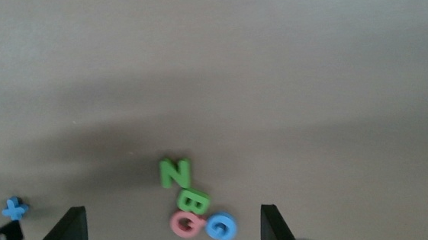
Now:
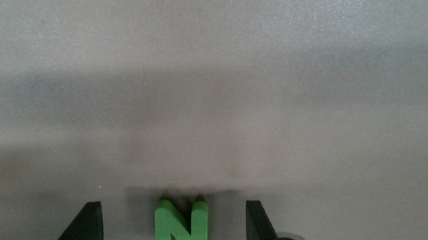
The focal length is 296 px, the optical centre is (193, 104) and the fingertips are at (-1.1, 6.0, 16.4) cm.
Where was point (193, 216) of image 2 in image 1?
[180, 164]
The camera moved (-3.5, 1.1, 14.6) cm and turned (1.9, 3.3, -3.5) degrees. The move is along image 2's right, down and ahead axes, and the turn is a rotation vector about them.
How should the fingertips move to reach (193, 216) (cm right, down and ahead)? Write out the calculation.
In image 1: (180, 164)
Lens distortion: small
Corrected for the turn = (180, 164) rotated by (-1.9, -3.3, 3.5) degrees = (159, 173)
Disparity in y = 173 − 216 = -43 px
Pixels from centre = 173 − 104 = 69 px
Depth = (focal length × move down − pixels from centre × move ahead) ÷ disparity = (296 × 1.1 − 69 × 14.6) ÷ (-43) = (325.6 − 1007.4) ÷ (-43) = -681.8 ÷ (-43) = 15.9 cm
Right of the camera = (x − centre x) × depth ÷ focal length = (193 − 193) × 15.9 ÷ 296 = 0.0 cm
Down from the camera = (y − centre y) × depth ÷ focal length = (216 − 104) × 15.9 ÷ 296 = 6.0 cm
Offset = (right, down, depth) − fingertips = (0.0, 6.0, 15.9) − (-1.1, 6.0, 16.4) = (1.1, 0.0, -0.5) cm
Between the fingers? yes
